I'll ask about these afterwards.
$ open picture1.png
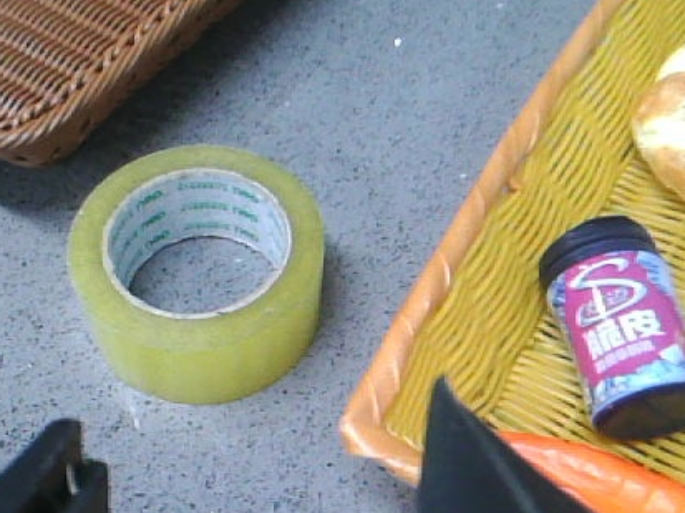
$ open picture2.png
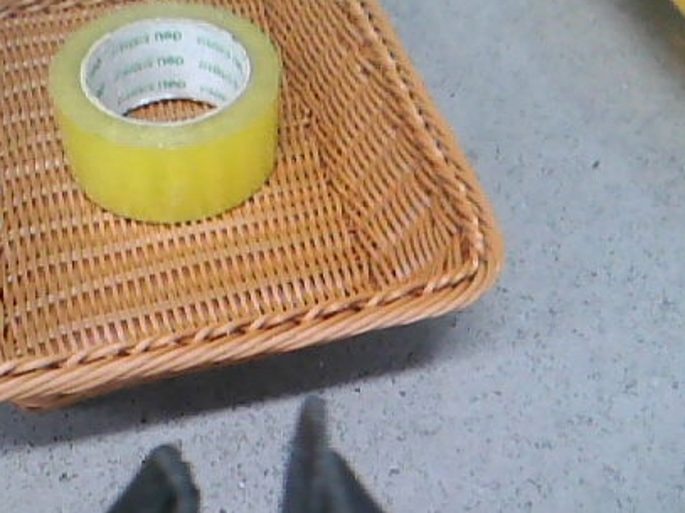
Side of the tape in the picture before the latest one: left.
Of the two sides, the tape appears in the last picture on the left.
